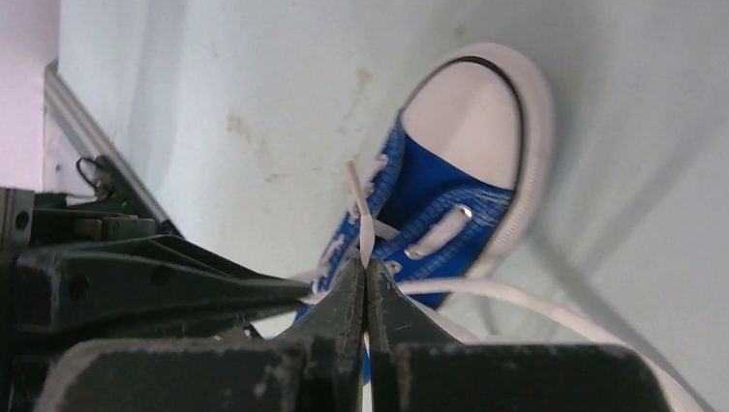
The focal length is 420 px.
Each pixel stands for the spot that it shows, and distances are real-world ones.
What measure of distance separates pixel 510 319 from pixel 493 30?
6.35 inches

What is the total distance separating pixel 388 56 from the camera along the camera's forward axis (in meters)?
0.261

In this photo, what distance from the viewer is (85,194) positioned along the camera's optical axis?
0.618m

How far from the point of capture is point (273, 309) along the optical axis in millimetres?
198

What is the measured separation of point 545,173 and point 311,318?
0.503 feet

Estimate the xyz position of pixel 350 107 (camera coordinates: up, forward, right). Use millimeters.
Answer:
(67, 287, -9)

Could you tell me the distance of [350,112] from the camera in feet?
0.944

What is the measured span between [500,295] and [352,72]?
170 millimetres

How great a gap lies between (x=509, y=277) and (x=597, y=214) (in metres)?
0.059

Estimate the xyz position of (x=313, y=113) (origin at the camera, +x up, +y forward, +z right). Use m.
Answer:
(0.068, 0.310, -0.038)

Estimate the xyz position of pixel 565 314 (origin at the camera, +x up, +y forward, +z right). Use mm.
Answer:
(-58, 219, 108)

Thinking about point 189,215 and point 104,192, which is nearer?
point 189,215

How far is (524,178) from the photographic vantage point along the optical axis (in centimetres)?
19.5

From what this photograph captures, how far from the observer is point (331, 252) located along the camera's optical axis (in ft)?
0.799

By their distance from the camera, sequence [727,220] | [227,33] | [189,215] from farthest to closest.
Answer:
[189,215]
[227,33]
[727,220]

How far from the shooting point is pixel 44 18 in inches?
23.41

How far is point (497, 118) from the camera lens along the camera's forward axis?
7.39 inches

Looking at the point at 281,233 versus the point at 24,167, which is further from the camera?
the point at 24,167

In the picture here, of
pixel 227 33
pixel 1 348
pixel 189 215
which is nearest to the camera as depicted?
pixel 1 348

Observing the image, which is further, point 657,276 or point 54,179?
point 54,179

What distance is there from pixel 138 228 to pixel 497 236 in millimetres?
174

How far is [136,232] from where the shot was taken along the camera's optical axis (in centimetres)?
19.1

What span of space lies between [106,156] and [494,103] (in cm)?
53.7
